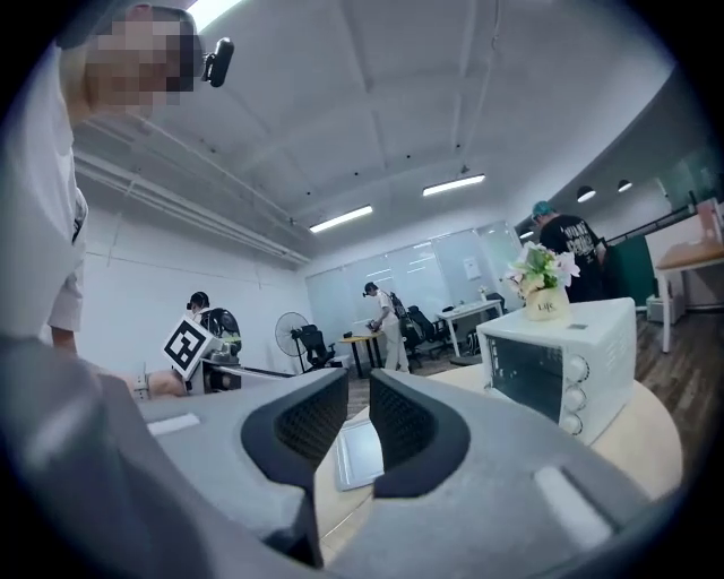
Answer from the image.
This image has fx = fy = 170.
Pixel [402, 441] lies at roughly 2.6 inches from the camera.
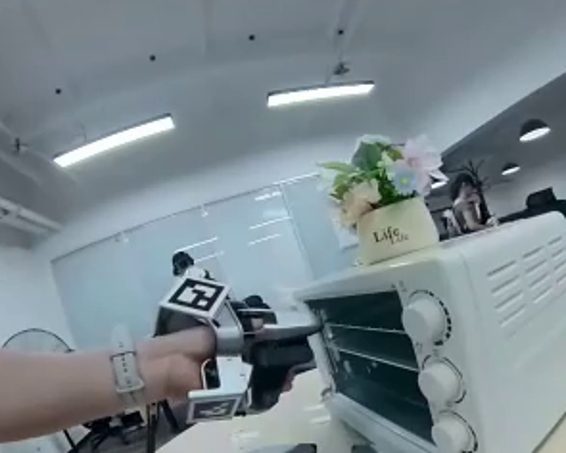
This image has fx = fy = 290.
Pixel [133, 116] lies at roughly 142.1 inches from the camera.
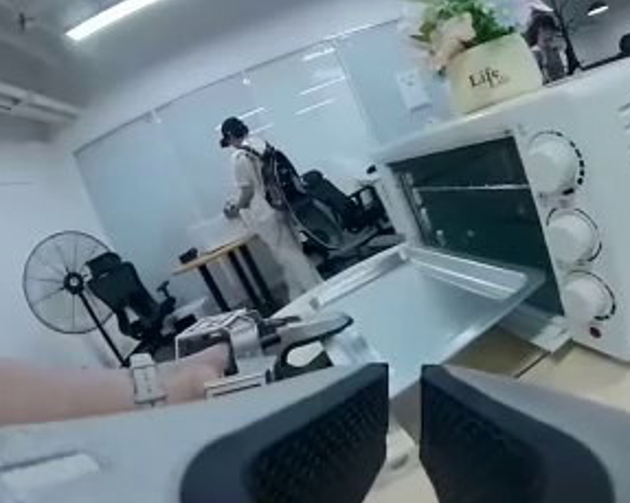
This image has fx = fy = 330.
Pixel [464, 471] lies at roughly 3.2 inches from the camera.
